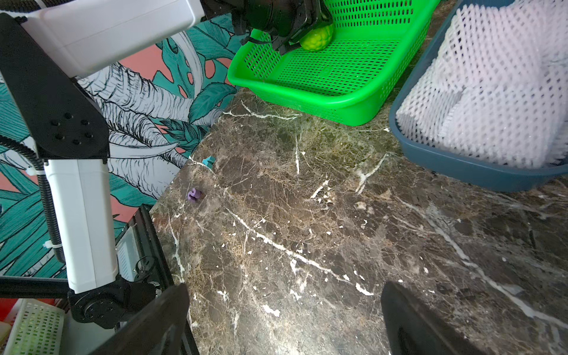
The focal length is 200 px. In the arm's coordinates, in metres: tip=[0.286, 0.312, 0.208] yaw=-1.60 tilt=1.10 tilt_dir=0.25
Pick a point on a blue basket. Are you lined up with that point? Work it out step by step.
Blue basket: pixel (494, 176)
Where the gripper would land, going straight down: (359, 310)
Error right in the image ≈ 0.153 m
Error up in the image ≈ 0.100 m
Image right, in the arm's axes = (cos(yaw), sin(yaw)) = (cos(-1.60), sin(-1.60)) = (-0.029, -1.000)
Image up, in the arm's axes = (-sin(yaw), cos(yaw)) = (1.000, -0.029)
Move = error right · image right + error up · image up = 0.153 · (-0.029, -1.000) + 0.100 · (1.000, -0.029) = (0.096, -0.156) m
Goal = tip + move = (0.286, 0.312) + (0.096, -0.156) = (0.382, 0.156) m
Length of the move = √(0.096² + (-0.156)²) = 0.183 m
Lined up (within 0.02 m)? 0.183 ≥ 0.02, so no
